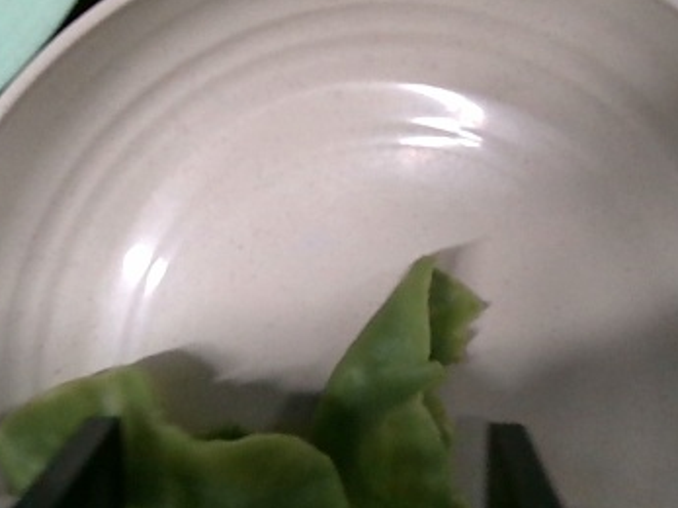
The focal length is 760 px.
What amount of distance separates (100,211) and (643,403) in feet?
0.405

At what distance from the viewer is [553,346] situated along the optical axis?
16.7 cm

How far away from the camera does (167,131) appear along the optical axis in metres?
0.157

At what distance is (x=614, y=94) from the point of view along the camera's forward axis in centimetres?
15.3

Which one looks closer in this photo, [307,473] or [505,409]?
[307,473]

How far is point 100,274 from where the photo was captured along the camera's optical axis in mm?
162

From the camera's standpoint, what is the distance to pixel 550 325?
0.166m

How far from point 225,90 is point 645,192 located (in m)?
0.092

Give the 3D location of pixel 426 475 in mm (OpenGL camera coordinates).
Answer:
(16, -41, -144)

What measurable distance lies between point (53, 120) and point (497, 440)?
10.6cm

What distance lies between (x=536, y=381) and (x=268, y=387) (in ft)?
0.191

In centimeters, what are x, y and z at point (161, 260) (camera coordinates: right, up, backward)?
(-3.8, -0.1, -16.4)

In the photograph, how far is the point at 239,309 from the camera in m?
0.166

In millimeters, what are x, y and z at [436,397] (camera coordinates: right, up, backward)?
(19, -28, -153)

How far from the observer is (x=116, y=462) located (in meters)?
0.154

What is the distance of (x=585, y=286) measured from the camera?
0.165 metres

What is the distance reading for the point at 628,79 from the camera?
15.0 centimetres

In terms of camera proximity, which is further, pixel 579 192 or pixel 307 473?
pixel 579 192

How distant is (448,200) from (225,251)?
49 millimetres

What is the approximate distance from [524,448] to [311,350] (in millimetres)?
49

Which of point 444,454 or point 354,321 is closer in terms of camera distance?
point 444,454
